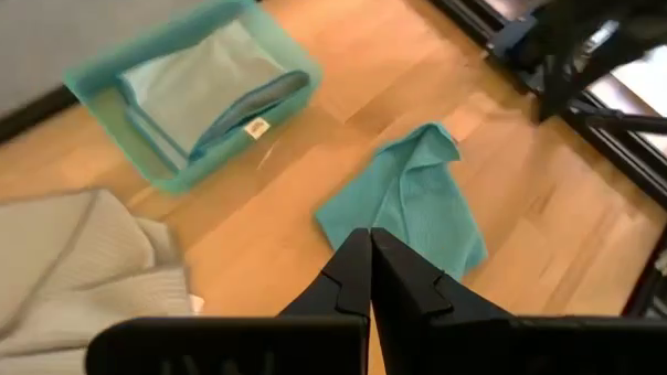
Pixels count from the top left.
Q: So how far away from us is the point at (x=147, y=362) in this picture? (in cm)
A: 3.5 centimeters.
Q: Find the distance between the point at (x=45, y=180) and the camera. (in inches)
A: 16.2 inches.
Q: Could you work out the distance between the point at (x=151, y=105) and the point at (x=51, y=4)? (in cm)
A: 22.6 centimeters.
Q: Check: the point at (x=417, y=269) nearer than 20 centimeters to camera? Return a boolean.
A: True
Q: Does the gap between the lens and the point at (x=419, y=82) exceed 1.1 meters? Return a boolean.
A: False
